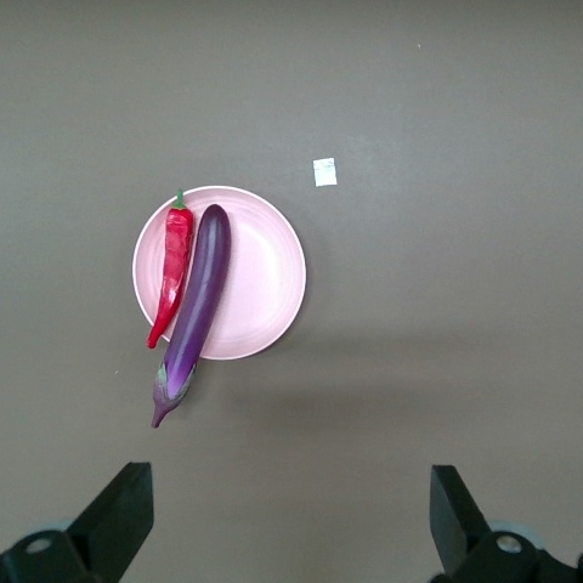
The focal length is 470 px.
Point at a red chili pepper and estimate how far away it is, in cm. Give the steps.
Location: (171, 270)
Endpoints: (164, 329), (182, 204)
Size in the image = sqrt((182 - 164)**2 + (329 - 204)**2) = 126 px
Physical size ~ 14.1 cm
Depth = focal length * physical size / size in the image = 470 * 14.1 / 126 = 52.6 cm
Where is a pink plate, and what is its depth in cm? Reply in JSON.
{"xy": [254, 275], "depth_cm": 55.1}
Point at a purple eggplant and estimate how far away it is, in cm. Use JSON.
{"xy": [196, 310], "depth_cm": 50.1}
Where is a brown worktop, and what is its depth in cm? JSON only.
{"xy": [514, 304], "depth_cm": 55.1}
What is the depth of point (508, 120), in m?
0.526
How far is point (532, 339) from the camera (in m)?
0.556
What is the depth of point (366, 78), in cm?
52.6
